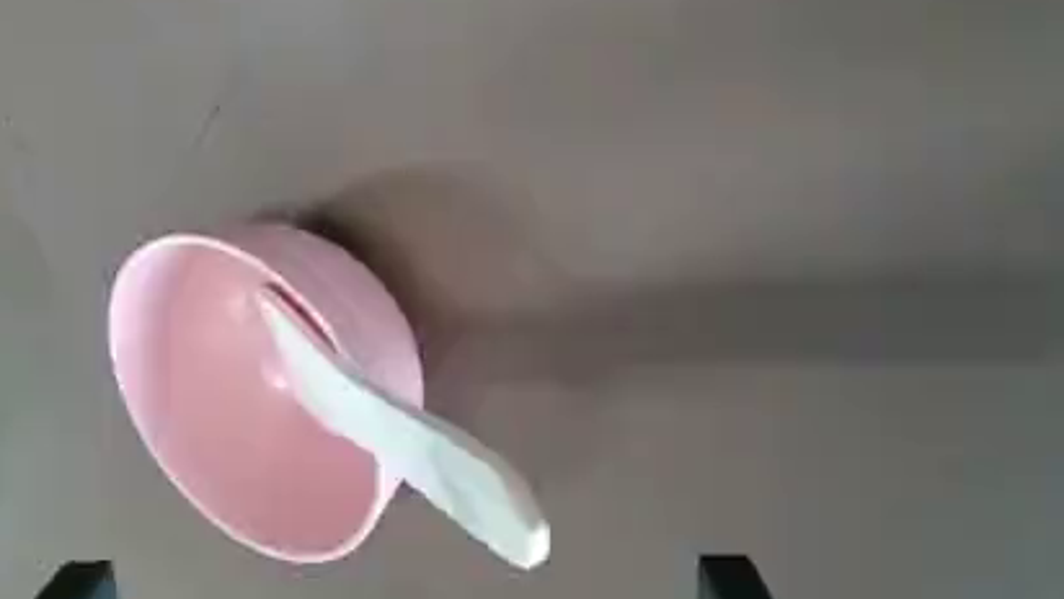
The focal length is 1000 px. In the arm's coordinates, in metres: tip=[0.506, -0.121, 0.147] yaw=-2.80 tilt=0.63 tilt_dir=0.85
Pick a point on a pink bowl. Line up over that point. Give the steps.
Pink bowl: pixel (293, 491)
Going straight down, the gripper lands at: (735, 229)
Offset right in the picture ≈ -0.136 m
Offset up in the picture ≈ -0.120 m
Picture right, in the arm's axes = (cos(yaw), sin(yaw)) = (cos(-2.80), sin(-2.80)) = (-0.942, -0.335)
Picture up, in the arm's axes = (-sin(yaw), cos(yaw)) = (0.335, -0.942)
Move = offset right · picture right + offset up · picture up = -0.136 · (-0.942, -0.335) + (-0.120) · (0.335, -0.942) = (0.088, 0.159) m
Target = tip + move = (0.506, -0.121) + (0.088, 0.159) = (0.594, 0.038) m
Length of the move = √(0.088² + 0.159²) = 0.182 m
Lined up already (within 0.02 m)? 0.182 ≥ 0.02, so no
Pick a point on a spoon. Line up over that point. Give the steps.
Spoon: pixel (448, 466)
Going straight down, the gripper lands at: (735, 229)
Offset right in the picture ≈ -0.030 m
Offset up in the picture ≈ -0.028 m
Picture right, in the arm's axes = (cos(yaw), sin(yaw)) = (cos(-2.80), sin(-2.80)) = (-0.942, -0.335)
Picture up, in the arm's axes = (-sin(yaw), cos(yaw)) = (0.335, -0.942)
Move = offset right · picture right + offset up · picture up = -0.030 · (-0.942, -0.335) + (-0.028) · (0.335, -0.942) = (0.019, 0.036) m
Target = tip + move = (0.506, -0.121) + (0.019, 0.036) = (0.525, -0.085) m
Length of the move = √(0.019² + 0.036²) = 0.041 m
Lined up already (within 0.02 m)? 0.041 ≥ 0.02, so no
